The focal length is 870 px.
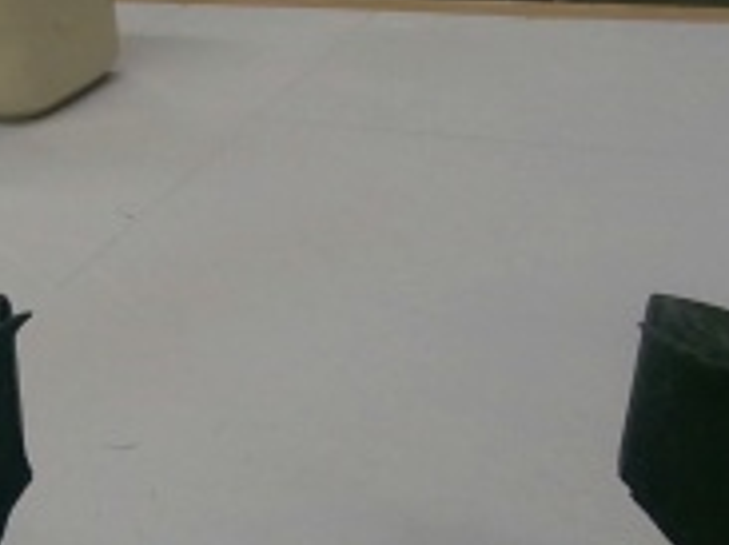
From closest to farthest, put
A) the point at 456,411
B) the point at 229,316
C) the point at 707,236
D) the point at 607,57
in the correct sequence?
the point at 456,411
the point at 229,316
the point at 707,236
the point at 607,57

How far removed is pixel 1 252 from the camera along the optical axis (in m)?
0.271

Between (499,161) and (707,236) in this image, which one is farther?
(499,161)

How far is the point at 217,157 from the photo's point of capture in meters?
0.325

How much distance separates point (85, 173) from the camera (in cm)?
31.9

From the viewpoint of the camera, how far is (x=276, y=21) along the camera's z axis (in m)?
0.470

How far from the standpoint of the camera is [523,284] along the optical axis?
245mm

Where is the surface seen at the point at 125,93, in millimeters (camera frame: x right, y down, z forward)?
(-109, -81, 388)

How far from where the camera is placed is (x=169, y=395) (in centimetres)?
20.7

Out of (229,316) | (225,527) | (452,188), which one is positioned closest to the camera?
(225,527)

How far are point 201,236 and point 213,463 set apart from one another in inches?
4.08

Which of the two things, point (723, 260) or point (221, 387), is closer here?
point (221, 387)

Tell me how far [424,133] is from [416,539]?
0.195 meters

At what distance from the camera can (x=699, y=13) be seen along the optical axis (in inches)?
19.57

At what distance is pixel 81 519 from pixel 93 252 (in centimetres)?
11.4

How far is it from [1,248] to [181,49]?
19.9 centimetres

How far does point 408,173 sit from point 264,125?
0.243ft

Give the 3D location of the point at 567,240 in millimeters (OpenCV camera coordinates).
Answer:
(58, -9, 265)

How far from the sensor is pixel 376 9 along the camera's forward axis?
0.485 metres

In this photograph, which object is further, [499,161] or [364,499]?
[499,161]

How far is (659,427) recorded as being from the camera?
95mm

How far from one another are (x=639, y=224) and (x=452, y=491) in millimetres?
125

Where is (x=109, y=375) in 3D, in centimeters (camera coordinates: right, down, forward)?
(-6.6, 2.6, 21.5)
